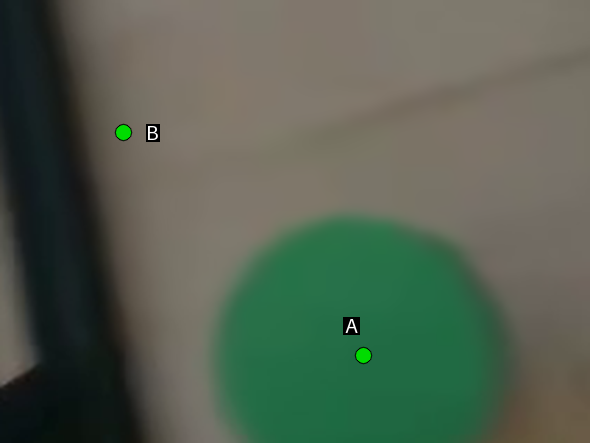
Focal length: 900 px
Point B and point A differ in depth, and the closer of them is point A.
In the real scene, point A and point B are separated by 13.9 centimetres, point to point.
